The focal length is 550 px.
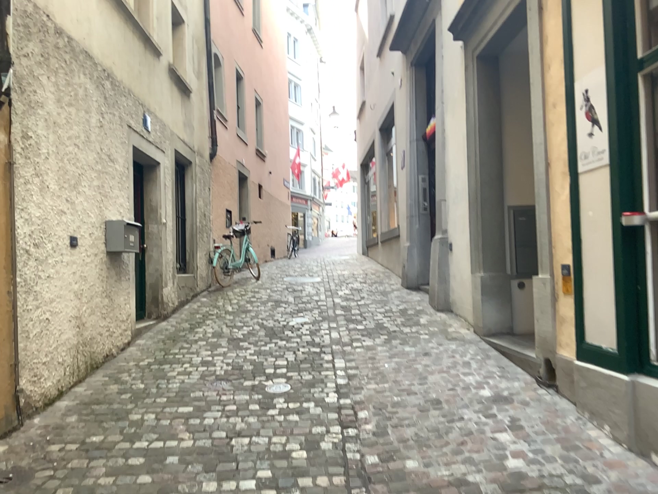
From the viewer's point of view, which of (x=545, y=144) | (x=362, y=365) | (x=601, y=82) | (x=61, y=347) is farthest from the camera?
(x=362, y=365)

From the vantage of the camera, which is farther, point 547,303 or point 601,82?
point 547,303

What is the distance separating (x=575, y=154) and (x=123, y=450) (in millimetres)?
3126

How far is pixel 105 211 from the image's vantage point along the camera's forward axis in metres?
4.93

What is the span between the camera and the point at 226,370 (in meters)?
4.47

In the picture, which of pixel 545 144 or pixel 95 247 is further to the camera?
pixel 95 247

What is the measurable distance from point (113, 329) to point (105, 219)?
1006 mm

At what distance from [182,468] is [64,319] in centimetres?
181

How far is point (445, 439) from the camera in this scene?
3031mm

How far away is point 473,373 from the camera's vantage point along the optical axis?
4.14 metres

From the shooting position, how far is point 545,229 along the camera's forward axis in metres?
3.68

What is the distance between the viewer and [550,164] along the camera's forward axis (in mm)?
3582

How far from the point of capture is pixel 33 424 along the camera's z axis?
3.41 metres

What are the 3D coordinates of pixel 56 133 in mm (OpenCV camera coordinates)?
(-1955, -830, 4012)

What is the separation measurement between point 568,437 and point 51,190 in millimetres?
3684

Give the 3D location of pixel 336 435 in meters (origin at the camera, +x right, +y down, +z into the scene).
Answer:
(0.08, 1.09, 3.20)

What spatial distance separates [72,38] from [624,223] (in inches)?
164

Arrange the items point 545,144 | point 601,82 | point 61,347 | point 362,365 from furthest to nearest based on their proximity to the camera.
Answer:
1. point 362,365
2. point 61,347
3. point 545,144
4. point 601,82

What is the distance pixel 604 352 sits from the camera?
9.91 ft

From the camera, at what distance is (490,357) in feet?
14.9

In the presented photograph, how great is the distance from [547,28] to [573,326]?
1948 mm

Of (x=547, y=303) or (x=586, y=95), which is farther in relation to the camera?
(x=547, y=303)

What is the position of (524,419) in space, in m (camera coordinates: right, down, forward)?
(1.18, 1.01, 3.21)
